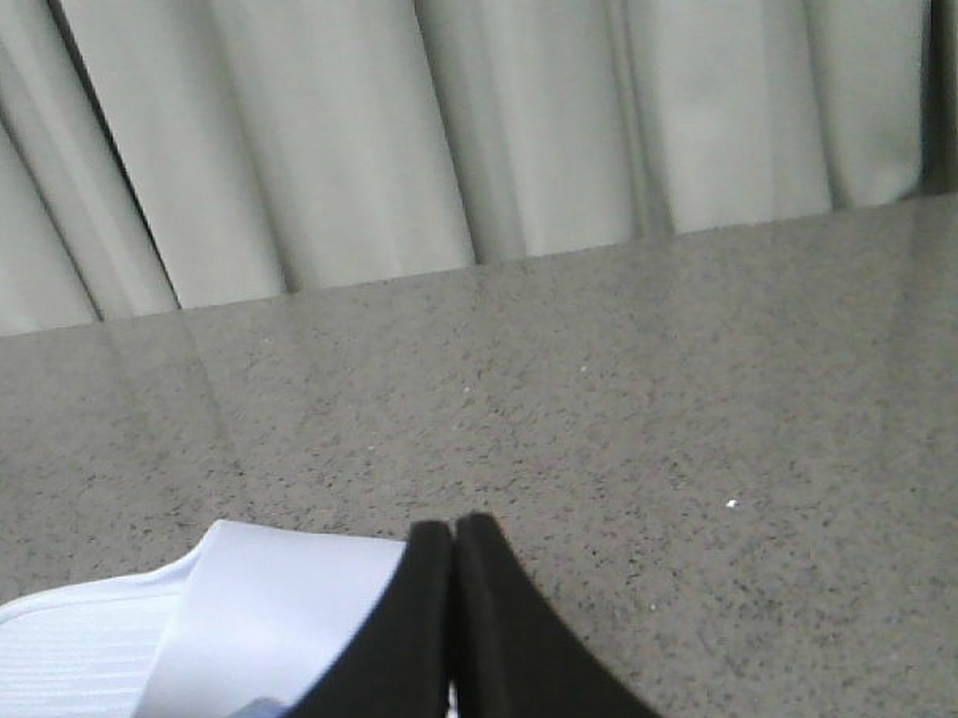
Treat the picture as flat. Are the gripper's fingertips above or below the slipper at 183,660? above
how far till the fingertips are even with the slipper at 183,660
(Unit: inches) 4.3 inches
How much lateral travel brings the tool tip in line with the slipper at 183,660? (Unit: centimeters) left 8.9 centimeters
